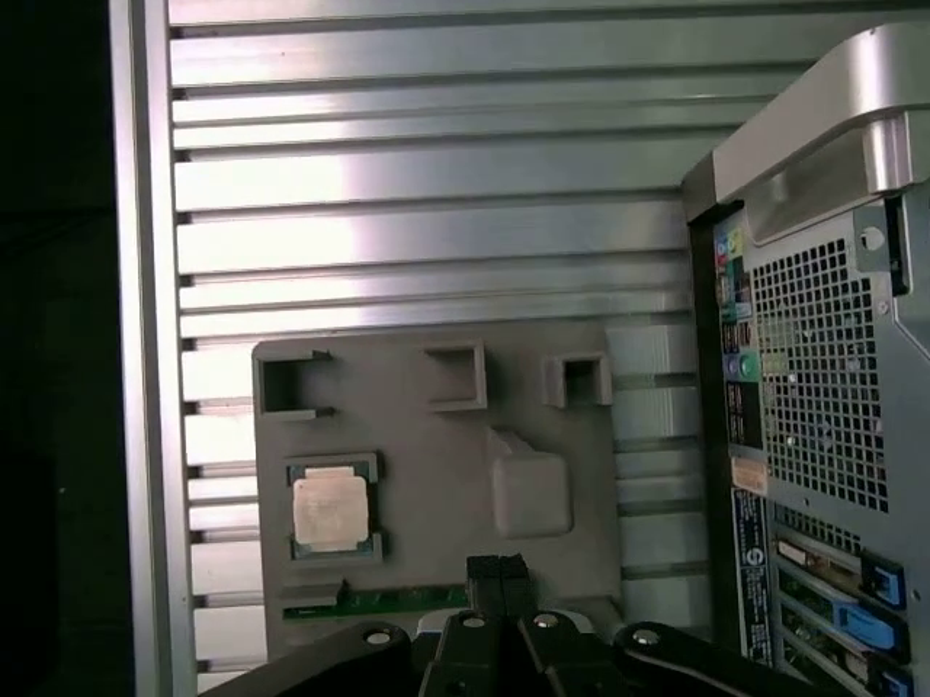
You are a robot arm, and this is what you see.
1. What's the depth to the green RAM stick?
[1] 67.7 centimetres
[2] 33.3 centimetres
[2] 33.3 centimetres
